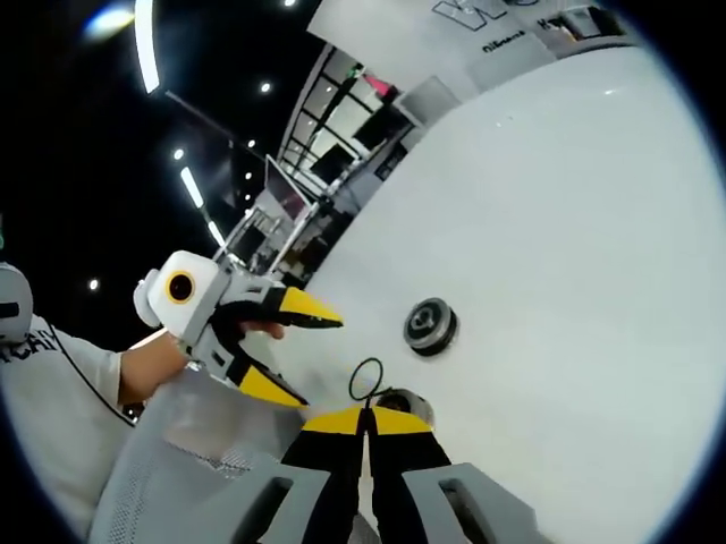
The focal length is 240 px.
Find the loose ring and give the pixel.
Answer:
(365, 377)

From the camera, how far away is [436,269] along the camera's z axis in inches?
9.27

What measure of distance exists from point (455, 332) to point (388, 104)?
2.640 metres

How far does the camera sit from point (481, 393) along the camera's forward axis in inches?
4.79

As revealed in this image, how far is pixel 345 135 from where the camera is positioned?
3382mm

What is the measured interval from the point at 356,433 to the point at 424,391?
0.095 metres

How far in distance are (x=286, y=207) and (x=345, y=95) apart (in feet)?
9.952

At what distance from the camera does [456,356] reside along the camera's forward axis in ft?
0.506

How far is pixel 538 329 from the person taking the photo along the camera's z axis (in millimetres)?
116

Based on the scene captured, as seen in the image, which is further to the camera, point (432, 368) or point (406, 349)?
point (406, 349)

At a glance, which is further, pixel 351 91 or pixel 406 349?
pixel 351 91

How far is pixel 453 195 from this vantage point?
30.6 cm

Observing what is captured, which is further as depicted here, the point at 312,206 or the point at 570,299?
the point at 312,206

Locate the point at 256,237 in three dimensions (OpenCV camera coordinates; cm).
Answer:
(-161.6, -78.1, 325.7)

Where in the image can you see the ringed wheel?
[430, 326]

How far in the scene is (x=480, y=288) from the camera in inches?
6.87

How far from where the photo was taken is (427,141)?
2.353 feet

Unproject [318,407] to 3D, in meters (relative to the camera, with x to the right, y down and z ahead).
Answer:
(-0.052, 0.130, 0.240)

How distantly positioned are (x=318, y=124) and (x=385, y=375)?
4.359 metres
